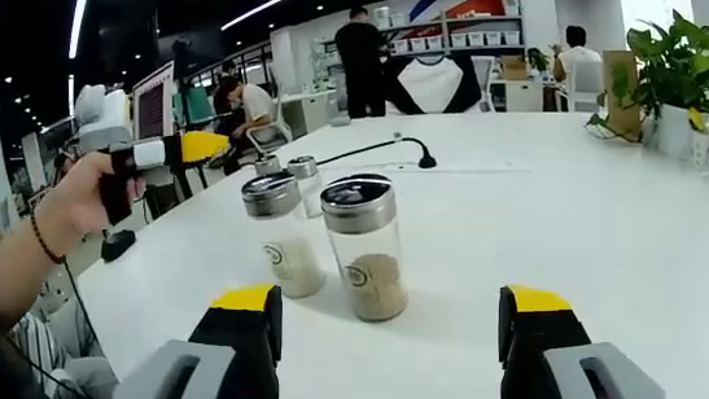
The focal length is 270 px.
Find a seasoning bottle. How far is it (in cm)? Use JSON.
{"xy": [272, 193], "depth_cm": 21.3}
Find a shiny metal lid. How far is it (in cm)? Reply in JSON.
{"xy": [357, 202], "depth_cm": 17.6}
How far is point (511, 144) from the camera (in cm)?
61.3
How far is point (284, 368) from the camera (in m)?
0.17
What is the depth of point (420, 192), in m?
0.45
